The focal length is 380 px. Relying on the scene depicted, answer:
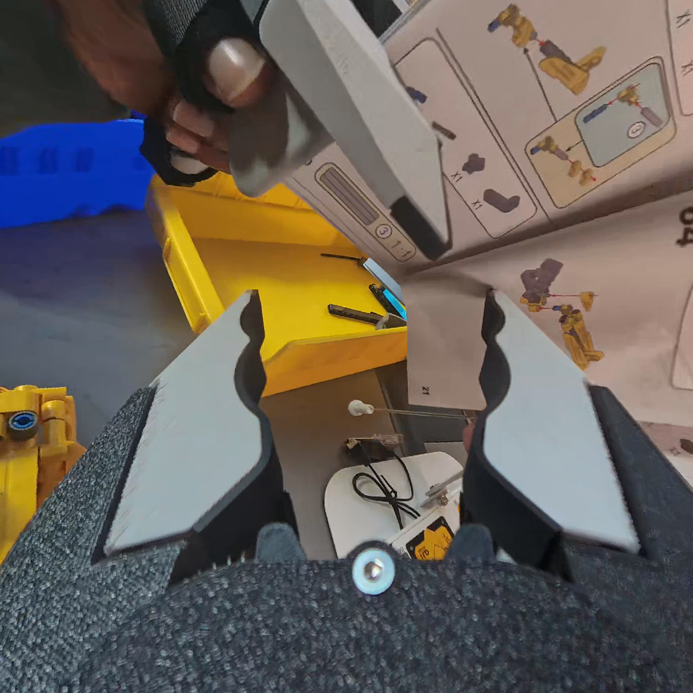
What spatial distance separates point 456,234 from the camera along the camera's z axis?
12.8 centimetres

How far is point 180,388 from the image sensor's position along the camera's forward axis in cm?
9.2

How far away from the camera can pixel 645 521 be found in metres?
0.06

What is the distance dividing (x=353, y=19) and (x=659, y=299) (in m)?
0.13

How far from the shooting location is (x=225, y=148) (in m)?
0.16

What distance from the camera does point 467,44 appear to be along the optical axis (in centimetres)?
8.6

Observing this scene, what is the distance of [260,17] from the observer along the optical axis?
0.08m

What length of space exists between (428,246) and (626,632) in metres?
0.07

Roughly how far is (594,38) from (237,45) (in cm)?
8.6

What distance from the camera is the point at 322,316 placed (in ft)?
1.38

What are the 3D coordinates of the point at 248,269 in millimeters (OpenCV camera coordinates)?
(-100, -83, 403)

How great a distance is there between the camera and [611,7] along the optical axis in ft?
0.25

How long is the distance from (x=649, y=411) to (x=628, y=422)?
8.7cm

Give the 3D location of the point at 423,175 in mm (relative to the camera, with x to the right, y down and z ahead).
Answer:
(18, -39, 82)

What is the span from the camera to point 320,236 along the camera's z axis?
0.48m

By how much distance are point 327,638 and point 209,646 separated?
0.045 feet

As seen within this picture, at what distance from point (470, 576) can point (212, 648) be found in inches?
1.29

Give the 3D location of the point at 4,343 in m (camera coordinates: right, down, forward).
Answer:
(-0.213, -0.004, 0.259)
